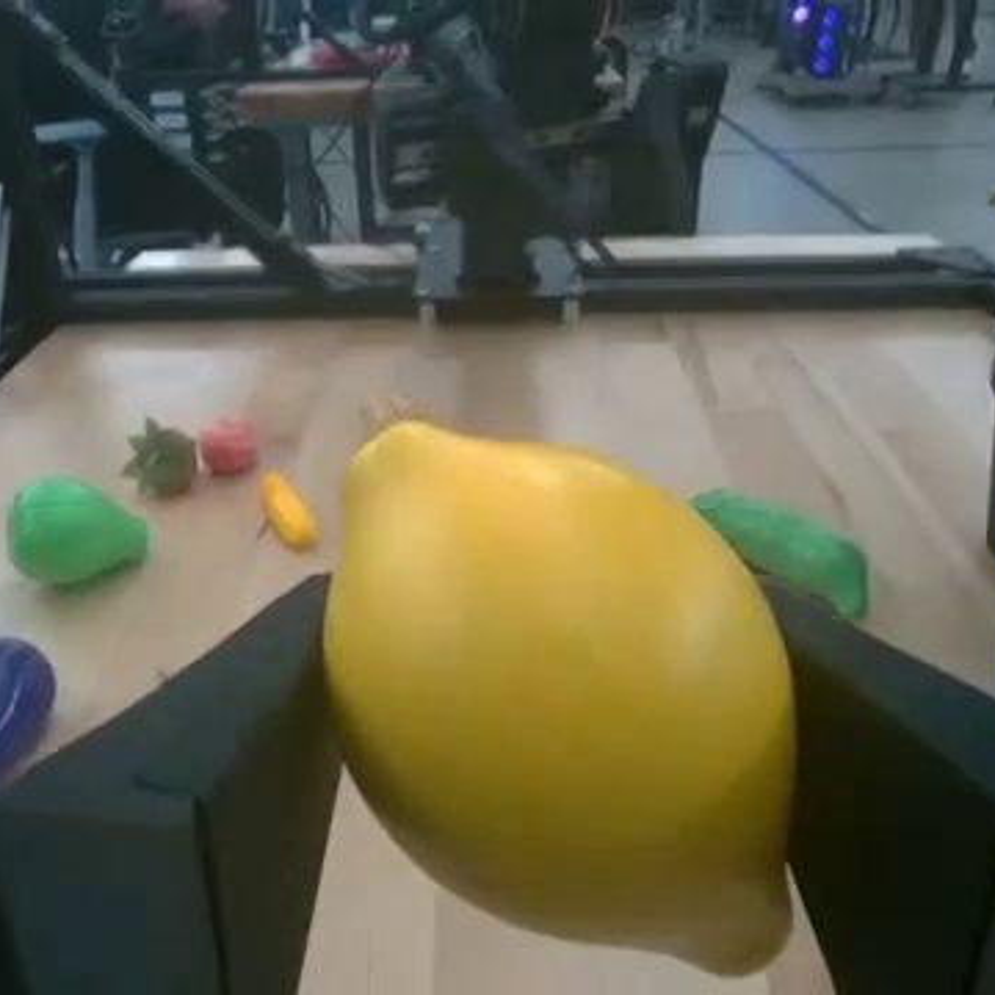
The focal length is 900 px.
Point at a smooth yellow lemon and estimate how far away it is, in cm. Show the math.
Position in the image: (562, 686)
Endpoints: (327, 654), (792, 737)
Size in the image = √((792 − 327)² + (737 − 654)²) = 472 px
Physical size ≈ 4.3 cm
Depth = focal length × physical size / size in the image = 900 × 4.3 / 472 = 8.2 cm
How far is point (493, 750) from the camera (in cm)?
7.6
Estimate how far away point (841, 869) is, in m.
0.081
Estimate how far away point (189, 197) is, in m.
0.674
